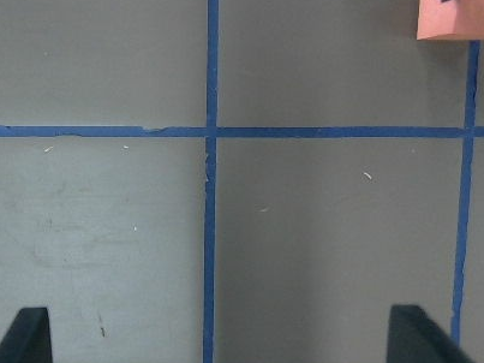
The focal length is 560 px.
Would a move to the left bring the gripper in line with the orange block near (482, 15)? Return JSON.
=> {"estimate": false}
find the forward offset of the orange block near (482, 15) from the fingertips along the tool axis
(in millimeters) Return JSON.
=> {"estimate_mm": 320}
